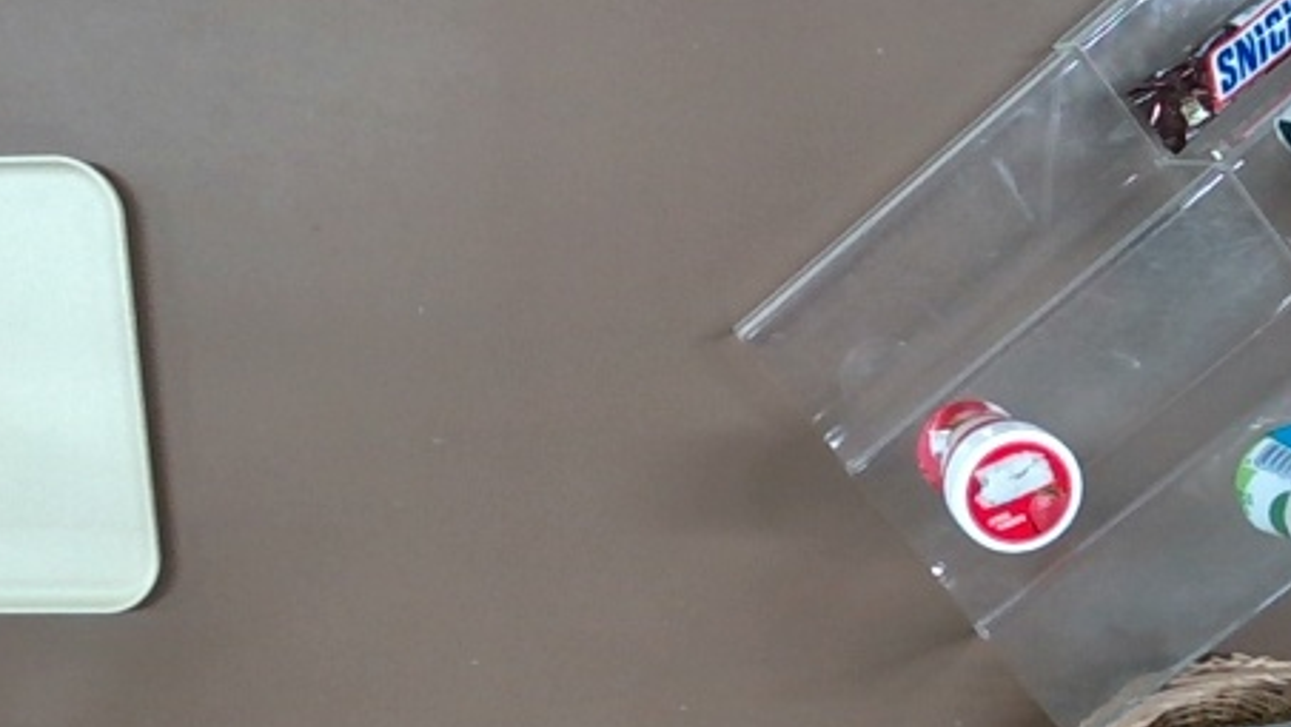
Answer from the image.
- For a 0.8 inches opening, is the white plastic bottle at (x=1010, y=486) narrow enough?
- no
